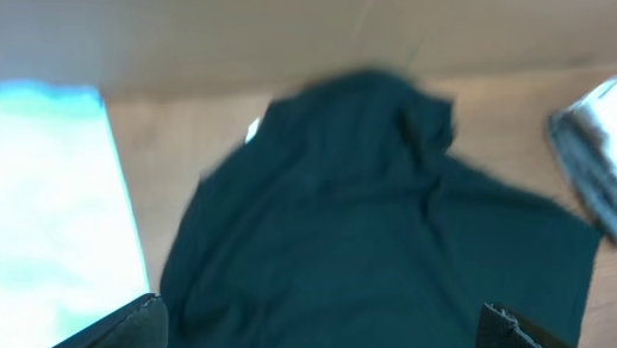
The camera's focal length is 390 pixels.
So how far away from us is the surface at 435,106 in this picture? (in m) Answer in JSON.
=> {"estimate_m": 0.668}
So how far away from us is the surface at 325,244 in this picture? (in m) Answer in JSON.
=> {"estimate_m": 0.552}
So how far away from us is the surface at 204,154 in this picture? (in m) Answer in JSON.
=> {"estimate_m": 0.571}
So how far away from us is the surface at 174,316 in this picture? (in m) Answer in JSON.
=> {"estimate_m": 0.472}
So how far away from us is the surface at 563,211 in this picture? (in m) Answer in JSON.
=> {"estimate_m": 0.656}
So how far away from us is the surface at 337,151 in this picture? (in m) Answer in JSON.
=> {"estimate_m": 0.606}
